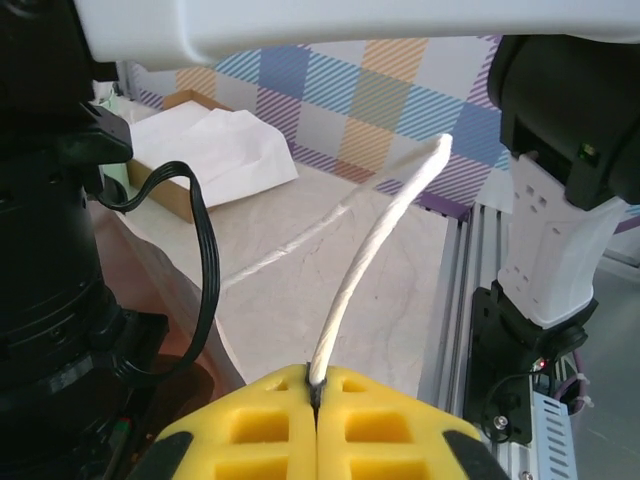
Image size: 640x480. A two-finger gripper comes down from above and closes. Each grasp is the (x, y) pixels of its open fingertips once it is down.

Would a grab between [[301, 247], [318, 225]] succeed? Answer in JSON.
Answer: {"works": false, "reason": "too_narrow"}

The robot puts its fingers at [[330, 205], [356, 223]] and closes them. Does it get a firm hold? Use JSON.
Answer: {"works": false, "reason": "off_balance"}

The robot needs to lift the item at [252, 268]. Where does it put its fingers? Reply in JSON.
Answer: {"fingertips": [[293, 236], [310, 248]]}

